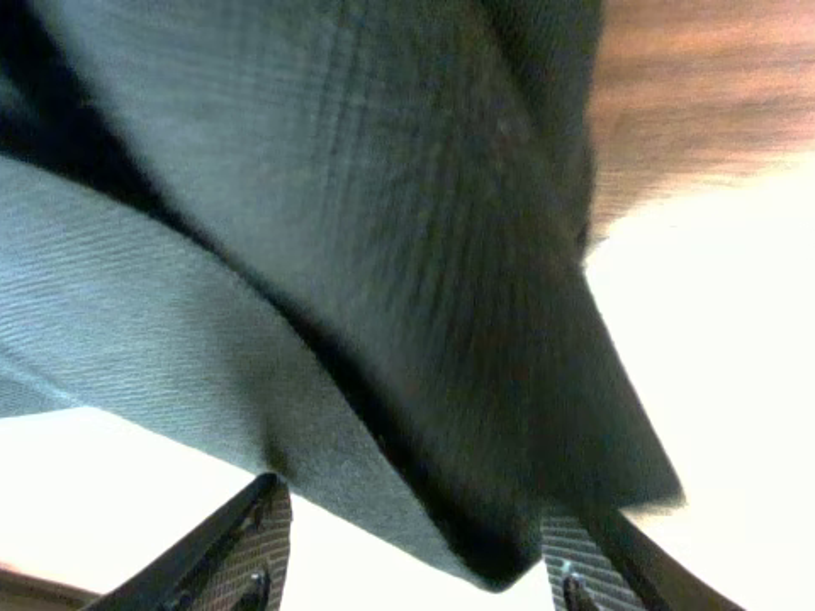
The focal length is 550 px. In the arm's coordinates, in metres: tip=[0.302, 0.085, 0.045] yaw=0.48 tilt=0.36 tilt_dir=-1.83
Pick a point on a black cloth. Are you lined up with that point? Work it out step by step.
Black cloth: pixel (233, 201)
Where the gripper would land: (437, 421)
Offset right in the image ≈ -0.041 m
Offset up in the image ≈ 0.038 m
Image right, in the arm's axes = (cos(yaw), sin(yaw)) = (cos(0.48), sin(0.48)) = (0.887, 0.462)
Image up, in the arm's axes = (-sin(yaw), cos(yaw)) = (-0.462, 0.887)
Move = offset right × image right + offset up × image up = -0.041 × (0.887, 0.462) + 0.038 × (-0.462, 0.887) = (-0.054, 0.015) m
Goal = tip + move = (0.302, 0.085) + (-0.054, 0.015) = (0.248, 0.100) m
Distance to move = √((-0.054)² + 0.015²) = 0.056 m
Lined up (within 0.02 m)? 0.056 ≥ 0.02, so no
